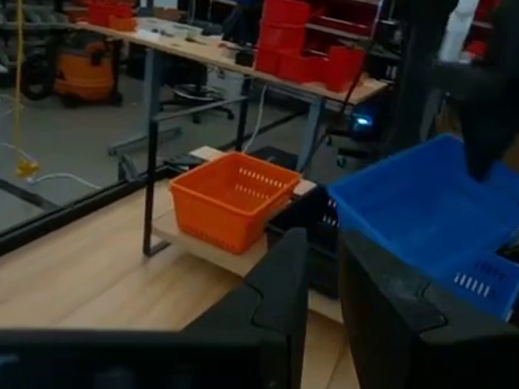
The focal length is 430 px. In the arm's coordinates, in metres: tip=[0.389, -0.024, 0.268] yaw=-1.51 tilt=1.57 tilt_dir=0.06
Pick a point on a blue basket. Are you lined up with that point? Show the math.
Blue basket: pixel (441, 218)
Going straight down, the gripper lands: below the picture
Gap right in the picture ≈ 0.167 m
Gap up in the picture ≈ 0.283 m
Picture right, in the arm's axes = (cos(yaw), sin(yaw)) = (cos(-1.51), sin(-1.51)) = (0.061, -0.998)
Picture up, in the arm's axes = (-sin(yaw), cos(yaw)) = (0.998, 0.061)
Move = gap right * picture right + gap up * picture up = 0.167 * (0.061, -0.998) + 0.283 * (0.998, 0.061) = (0.293, -0.149) m
New position = tip + move = (0.389, -0.024) + (0.293, -0.149) = (0.682, -0.173) m
Length of the move = sqrt(0.293^2 + (-0.149)^2) = 0.329 m
Lined up (within 0.02 m)? 0.329 >= 0.02, so no
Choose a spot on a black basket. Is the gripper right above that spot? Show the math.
Black basket: pixel (309, 212)
Going straight down, the gripper lands: below the picture
Gap right in the picture ≈ 0.056 m
Gap up in the picture ≈ 0.384 m
Picture right, in the arm's axes = (cos(yaw), sin(yaw)) = (cos(-1.51), sin(-1.51)) = (0.061, -0.998)
Picture up, in the arm's axes = (-sin(yaw), cos(yaw)) = (0.998, 0.061)
Move = gap right * picture right + gap up * picture up = 0.056 * (0.061, -0.998) + 0.384 * (0.998, 0.061) = (0.387, -0.032) m
New position = tip + move = (0.389, -0.024) + (0.387, -0.032) = (0.776, -0.056) m
Length of the move = sqrt(0.387^2 + (-0.032)^2) = 0.388 m
Lined up (within 0.02 m)? 0.388 >= 0.02, so no
